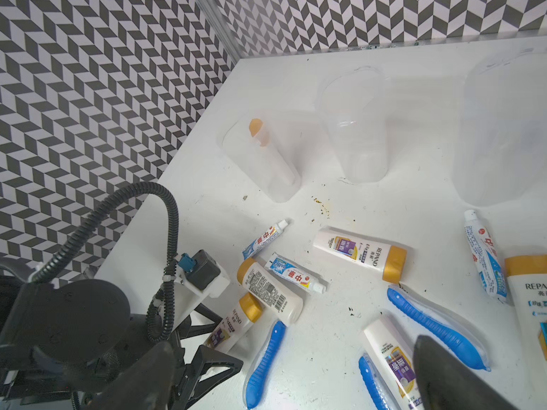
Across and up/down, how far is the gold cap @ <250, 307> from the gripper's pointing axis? left by 4.2 cm / down by 17.3 cm
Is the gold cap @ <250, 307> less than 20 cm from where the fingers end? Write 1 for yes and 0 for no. 0
